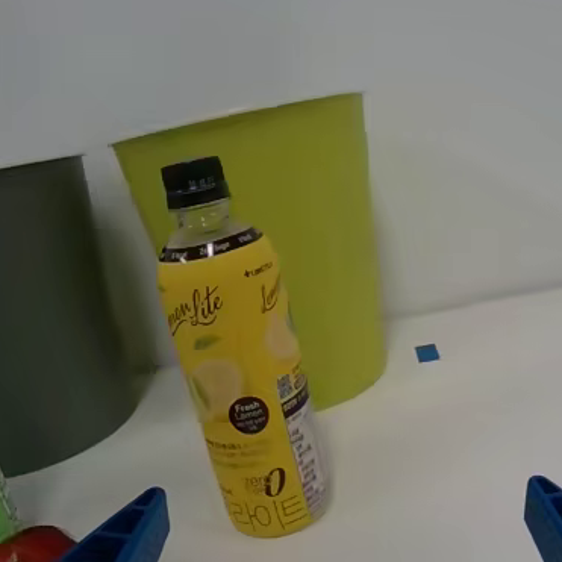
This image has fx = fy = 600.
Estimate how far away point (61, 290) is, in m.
0.46
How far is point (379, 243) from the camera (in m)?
0.61
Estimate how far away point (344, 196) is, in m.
0.43
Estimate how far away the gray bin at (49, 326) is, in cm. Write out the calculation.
Real span ~ 23.8 cm
Opposite edges: (70, 156), (70, 456)
Span in pixels = 456 - 156 = 300 px
Depth = focal length * real span / span in pixels = 600 * 23.8 / 300 = 47.6 cm
